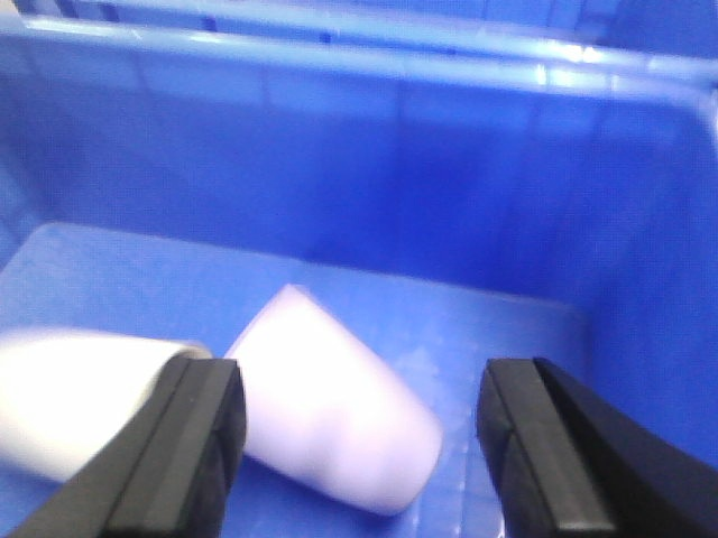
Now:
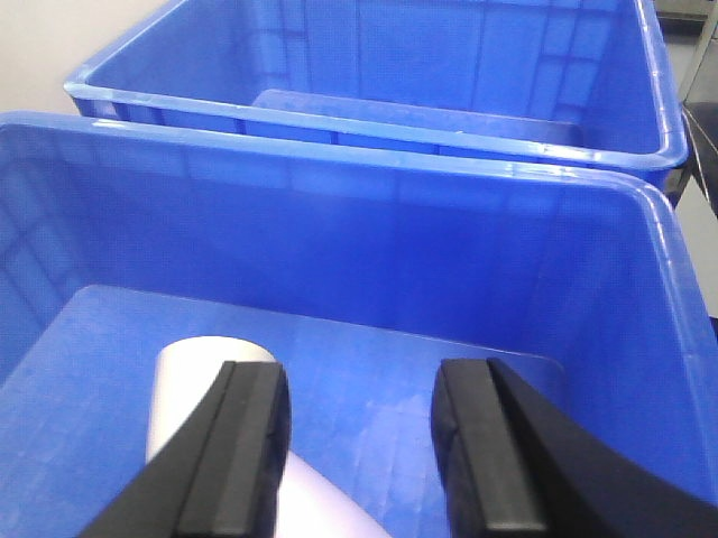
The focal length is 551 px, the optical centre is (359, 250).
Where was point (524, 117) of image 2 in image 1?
[545, 26]
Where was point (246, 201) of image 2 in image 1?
[217, 122]
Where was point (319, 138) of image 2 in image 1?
[305, 38]
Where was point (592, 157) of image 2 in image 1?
[645, 63]
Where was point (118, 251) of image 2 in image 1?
[75, 184]
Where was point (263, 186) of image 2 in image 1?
[236, 103]
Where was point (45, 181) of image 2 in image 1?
out of view
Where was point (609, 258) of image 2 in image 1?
[660, 191]
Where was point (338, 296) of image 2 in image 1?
[330, 236]
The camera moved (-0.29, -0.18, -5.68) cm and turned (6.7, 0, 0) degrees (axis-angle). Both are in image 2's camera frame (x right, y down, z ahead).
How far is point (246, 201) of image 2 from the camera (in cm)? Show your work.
Match in image 1: (217, 122)
Lens distortion: small
Without the rotation = (217, 122) rotated by (-6.7, 0, 0) degrees = (220, 188)
Disparity in x = 220 - 246 = -26 px
Pixels from centre = 220 - 359 = -139 px
Depth = (focal length * move right - pixels from centre * move ahead) / disparity = (551 * (-0.29) - (-139) * (-5.68)) / (-26) = (-159.79 - 789.52) / (-26) = -949.31 / (-26) = 36.5 cm
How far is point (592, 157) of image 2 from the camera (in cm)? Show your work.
Match in image 1: (645, 63)
Lens distortion: small
Without the rotation = (645, 63) rotated by (-6.7, 0, 0) degrees = (636, 132)
Disparity in x = 636 - 592 = 44 px
Pixels from centre = 636 - 359 = 277 px
Depth = (focal length * move right - pixels from centre * move ahead) / disparity = (551 * (-0.29) - 277 * (-5.68)) / 44 = (-159.79 - (-1573.36)) / 44 = 1413.57 / 44 = 32.1 cm
